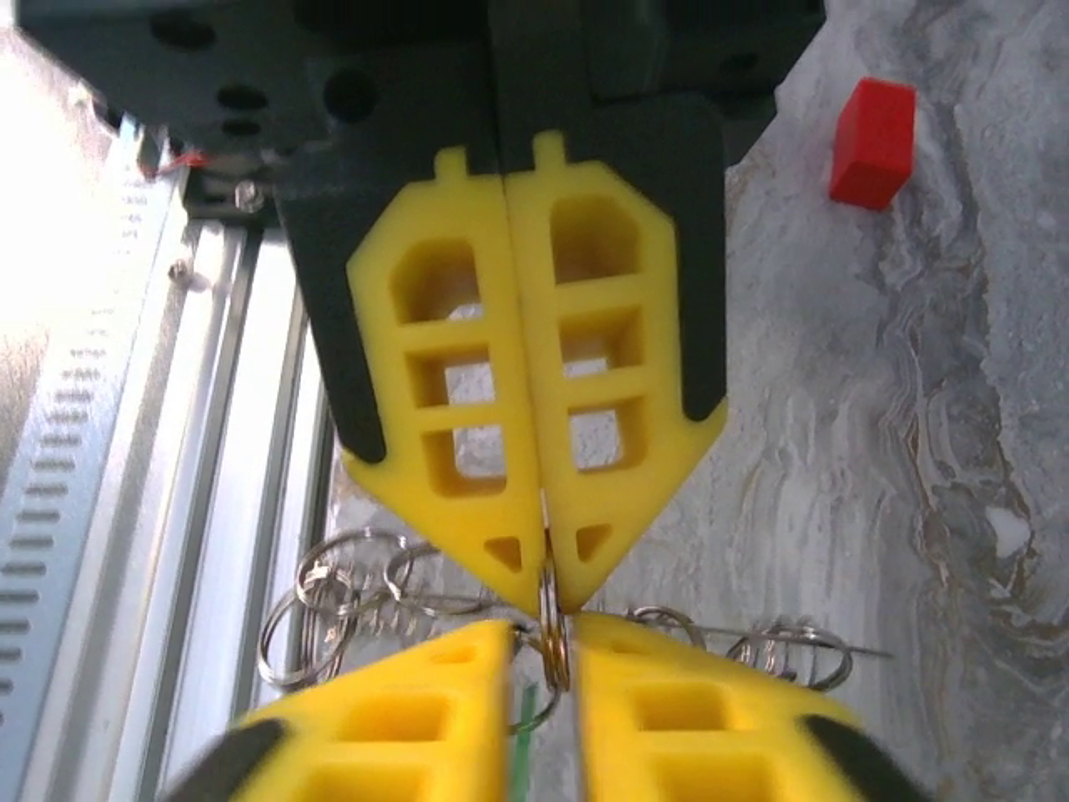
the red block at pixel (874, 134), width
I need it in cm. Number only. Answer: 3.8
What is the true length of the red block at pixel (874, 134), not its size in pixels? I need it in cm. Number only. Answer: 6.5
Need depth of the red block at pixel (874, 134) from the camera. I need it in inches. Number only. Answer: 12.8
